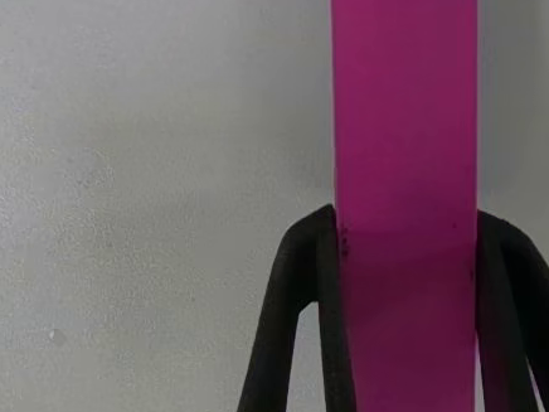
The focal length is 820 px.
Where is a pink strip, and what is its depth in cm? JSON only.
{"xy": [406, 76], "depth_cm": 10.6}
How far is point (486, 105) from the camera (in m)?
0.127
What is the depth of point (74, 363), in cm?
14.2
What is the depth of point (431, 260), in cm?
11.4
